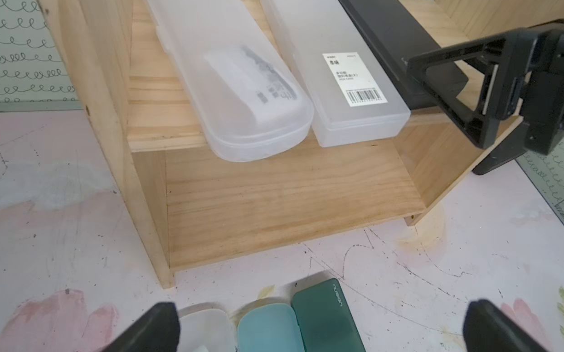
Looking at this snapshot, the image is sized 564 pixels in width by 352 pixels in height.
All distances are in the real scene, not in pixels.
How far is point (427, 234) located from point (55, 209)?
1.852ft

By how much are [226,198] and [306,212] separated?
0.364ft

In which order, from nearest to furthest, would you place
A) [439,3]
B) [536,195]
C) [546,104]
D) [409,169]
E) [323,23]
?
[546,104], [323,23], [439,3], [409,169], [536,195]

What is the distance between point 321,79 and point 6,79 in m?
0.558

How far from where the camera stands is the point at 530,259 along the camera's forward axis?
0.522 metres

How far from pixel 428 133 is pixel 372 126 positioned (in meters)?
0.285

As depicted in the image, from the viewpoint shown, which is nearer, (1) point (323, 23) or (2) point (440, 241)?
(1) point (323, 23)

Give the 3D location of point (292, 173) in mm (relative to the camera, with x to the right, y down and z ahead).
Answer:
(19, -5, 465)

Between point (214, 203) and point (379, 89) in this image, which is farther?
point (214, 203)

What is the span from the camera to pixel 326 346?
0.391 metres

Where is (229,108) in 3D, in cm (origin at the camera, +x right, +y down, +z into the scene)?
(-3.2, -4.1, 19.8)

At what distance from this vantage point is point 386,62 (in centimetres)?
23.8

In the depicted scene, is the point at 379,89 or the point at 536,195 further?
the point at 536,195

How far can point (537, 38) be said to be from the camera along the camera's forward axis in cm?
13.6

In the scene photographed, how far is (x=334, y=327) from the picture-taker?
402 millimetres

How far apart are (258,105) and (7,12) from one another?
18.12 inches

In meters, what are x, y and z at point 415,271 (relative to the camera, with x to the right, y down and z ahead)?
(0.216, 0.143, 0.483)

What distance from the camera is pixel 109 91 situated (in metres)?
0.167

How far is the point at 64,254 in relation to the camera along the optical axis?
1.422ft

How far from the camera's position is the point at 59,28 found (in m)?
0.135

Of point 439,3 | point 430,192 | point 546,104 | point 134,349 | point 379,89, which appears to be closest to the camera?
point 134,349

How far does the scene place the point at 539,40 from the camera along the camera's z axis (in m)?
0.140

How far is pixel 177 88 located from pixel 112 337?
308 mm
